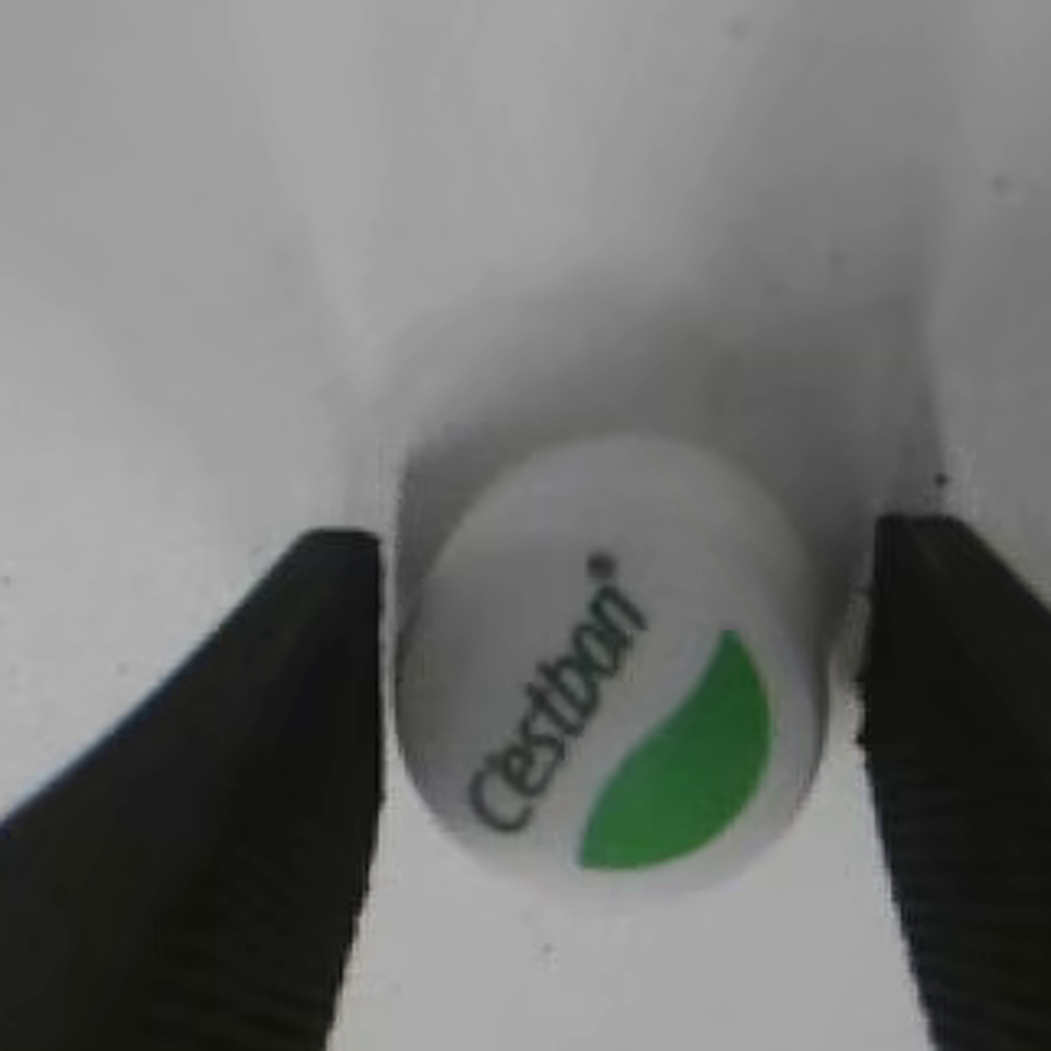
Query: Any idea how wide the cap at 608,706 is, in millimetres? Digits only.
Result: 29
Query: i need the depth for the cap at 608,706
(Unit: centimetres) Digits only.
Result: 10.6
